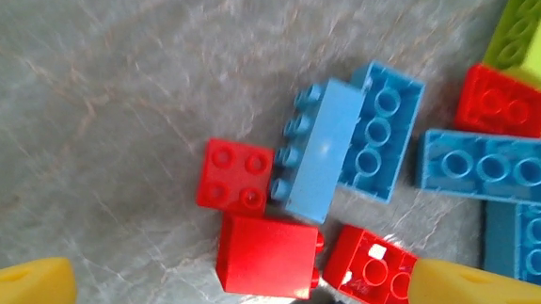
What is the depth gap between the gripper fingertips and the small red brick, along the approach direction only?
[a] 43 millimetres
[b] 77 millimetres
b
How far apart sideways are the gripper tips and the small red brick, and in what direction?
Left by 3 millimetres
